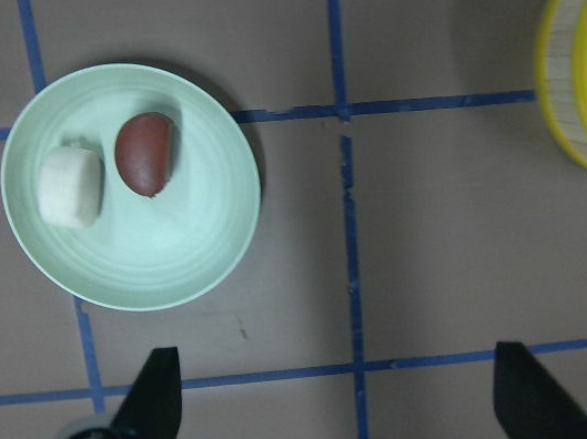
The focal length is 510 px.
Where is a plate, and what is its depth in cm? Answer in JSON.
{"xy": [153, 253], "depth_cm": 44.2}
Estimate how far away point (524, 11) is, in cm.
42.2
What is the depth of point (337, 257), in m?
0.460
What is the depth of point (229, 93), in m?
0.423
